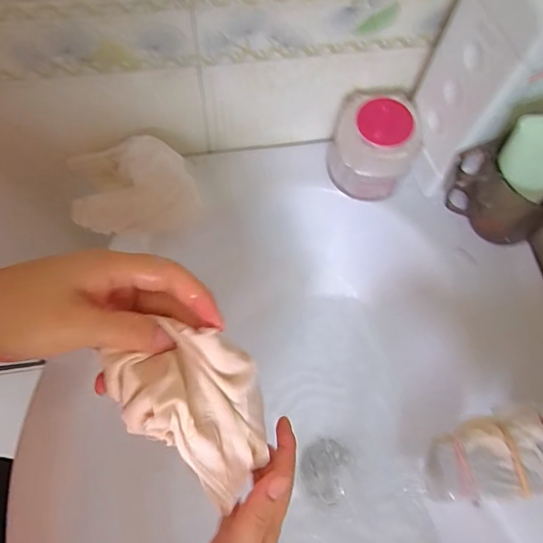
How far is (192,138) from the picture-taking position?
0.415m

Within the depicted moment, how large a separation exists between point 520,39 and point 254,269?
316 mm

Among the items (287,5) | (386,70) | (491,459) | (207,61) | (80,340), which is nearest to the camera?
(80,340)

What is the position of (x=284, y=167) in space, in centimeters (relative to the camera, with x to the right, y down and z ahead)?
(1.3, -10.5, 44.7)

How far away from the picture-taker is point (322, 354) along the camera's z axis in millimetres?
508

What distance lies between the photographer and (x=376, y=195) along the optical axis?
41.3 cm

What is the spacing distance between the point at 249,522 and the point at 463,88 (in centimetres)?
32.7

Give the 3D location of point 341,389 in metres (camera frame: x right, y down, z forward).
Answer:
(0.079, 0.134, 0.500)

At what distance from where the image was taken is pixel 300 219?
1.540ft

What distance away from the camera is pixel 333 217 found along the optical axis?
0.464m

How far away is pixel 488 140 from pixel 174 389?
294mm

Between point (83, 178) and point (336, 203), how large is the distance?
246 mm

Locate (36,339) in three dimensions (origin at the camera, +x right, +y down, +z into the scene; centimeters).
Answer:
(-11.7, 3.4, 22.0)

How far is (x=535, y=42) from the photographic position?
0.254 meters

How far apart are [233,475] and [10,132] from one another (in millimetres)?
332

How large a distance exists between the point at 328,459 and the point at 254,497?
211mm

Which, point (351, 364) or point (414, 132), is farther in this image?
point (351, 364)

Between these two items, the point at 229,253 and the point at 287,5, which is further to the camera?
the point at 229,253

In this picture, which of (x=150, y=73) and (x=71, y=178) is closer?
(x=150, y=73)

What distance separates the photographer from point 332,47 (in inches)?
13.60

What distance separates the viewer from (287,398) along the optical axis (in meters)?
0.501

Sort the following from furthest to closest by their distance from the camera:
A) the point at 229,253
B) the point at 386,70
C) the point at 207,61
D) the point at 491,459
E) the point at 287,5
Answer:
the point at 229,253 → the point at 386,70 → the point at 207,61 → the point at 287,5 → the point at 491,459

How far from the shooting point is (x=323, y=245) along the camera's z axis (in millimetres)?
482
